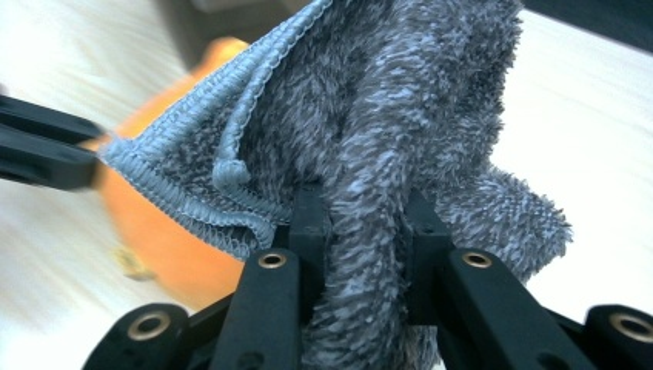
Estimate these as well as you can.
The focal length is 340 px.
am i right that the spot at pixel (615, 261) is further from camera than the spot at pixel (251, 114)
Yes.
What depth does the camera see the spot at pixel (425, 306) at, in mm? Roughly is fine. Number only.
77
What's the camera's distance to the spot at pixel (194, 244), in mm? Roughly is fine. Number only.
149
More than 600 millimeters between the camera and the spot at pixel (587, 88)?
No.
